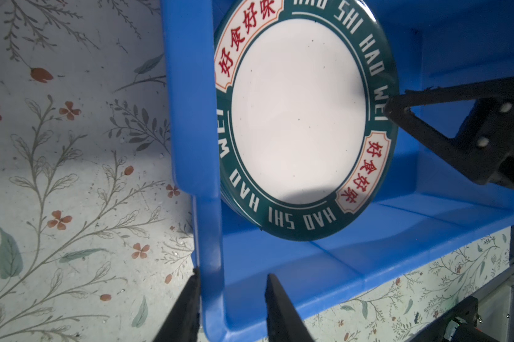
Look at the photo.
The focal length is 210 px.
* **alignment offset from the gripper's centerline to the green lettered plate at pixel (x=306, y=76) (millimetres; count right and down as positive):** [67, -73]
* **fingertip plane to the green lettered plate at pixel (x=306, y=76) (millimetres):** 133
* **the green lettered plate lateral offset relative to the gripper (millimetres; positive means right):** 67
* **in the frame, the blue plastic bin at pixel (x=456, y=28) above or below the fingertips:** above
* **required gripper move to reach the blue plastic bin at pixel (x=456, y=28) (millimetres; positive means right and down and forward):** [281, -117, 236]
